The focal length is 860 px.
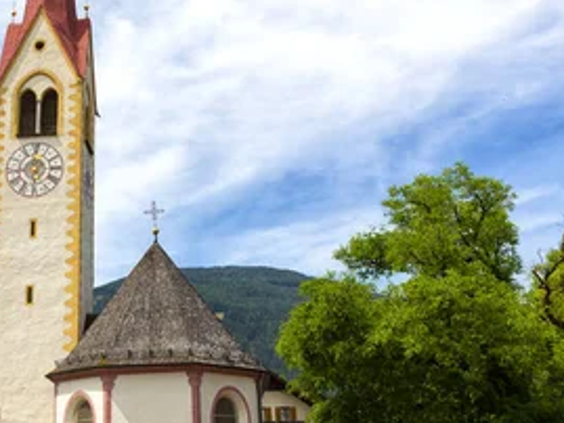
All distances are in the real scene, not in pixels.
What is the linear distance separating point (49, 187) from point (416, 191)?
14.4m

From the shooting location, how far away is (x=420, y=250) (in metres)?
31.2

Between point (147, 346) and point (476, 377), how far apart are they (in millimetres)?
10164

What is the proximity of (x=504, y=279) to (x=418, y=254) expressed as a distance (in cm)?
336

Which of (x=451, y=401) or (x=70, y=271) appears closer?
(x=451, y=401)

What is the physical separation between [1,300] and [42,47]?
11504mm

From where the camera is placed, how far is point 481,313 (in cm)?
2718

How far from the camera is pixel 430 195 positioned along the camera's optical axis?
32.4 meters

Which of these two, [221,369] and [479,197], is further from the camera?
[479,197]

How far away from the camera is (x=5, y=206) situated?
34147 millimetres

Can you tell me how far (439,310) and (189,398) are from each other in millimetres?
8067

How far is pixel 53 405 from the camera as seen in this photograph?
30.5m

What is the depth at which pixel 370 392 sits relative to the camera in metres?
29.0

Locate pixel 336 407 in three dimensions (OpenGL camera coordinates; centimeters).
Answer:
(172, -648, -2947)

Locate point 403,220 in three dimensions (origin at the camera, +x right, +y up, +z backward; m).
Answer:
(4.46, -0.32, -33.30)

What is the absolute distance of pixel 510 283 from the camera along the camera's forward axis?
106 feet

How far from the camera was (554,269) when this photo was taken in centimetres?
2825

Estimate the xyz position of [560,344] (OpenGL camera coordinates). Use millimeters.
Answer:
(8155, -3915, -27327)

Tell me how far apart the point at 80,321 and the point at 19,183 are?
655 centimetres

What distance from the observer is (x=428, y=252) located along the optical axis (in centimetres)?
3114

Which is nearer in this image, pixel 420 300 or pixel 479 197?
pixel 420 300
